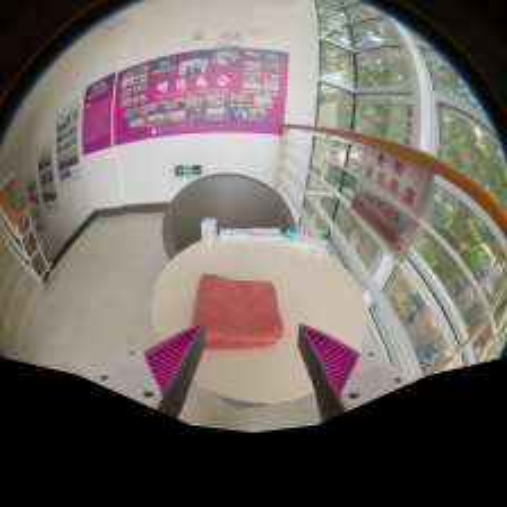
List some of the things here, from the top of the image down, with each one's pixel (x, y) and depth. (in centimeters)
1. green exit sign: [182, 170], 224.4 cm
2. gray chair: [234, 200], 128.0 cm
3. small white box: [209, 229], 64.9 cm
4. white toothpaste box: [225, 234], 69.6 cm
5. white toothpaste box: [256, 234], 70.7 cm
6. white toothpaste box: [293, 236], 70.3 cm
7. red folded towel: [236, 315], 40.6 cm

